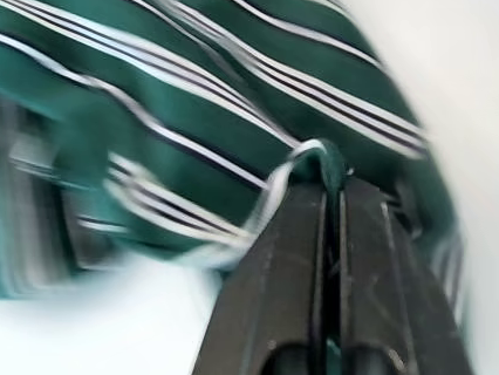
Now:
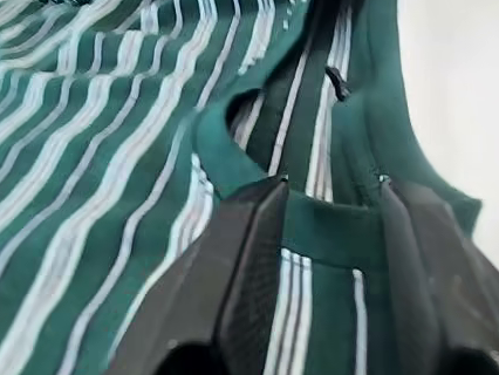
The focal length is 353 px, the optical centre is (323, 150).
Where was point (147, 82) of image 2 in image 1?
moved
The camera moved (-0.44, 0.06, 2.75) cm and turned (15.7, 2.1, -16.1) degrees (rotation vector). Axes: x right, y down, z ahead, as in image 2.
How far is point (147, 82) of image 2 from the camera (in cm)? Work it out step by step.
Match in image 1: it moved, so can't triangulate
Depth ≈ 18.3 cm
